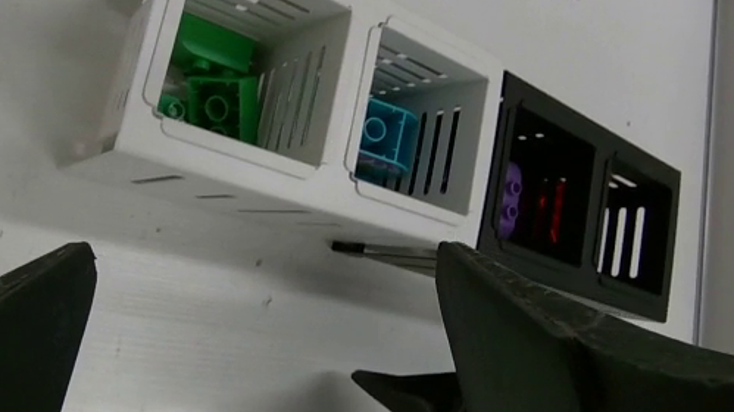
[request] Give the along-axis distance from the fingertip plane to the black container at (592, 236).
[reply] approximately 11.2 centimetres
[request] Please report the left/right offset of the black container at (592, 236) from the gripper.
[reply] 19.0 centimetres to the right
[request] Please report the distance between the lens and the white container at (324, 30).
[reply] approximately 27.5 centimetres
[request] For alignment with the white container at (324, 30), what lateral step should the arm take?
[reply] 2.6 centimetres to the right
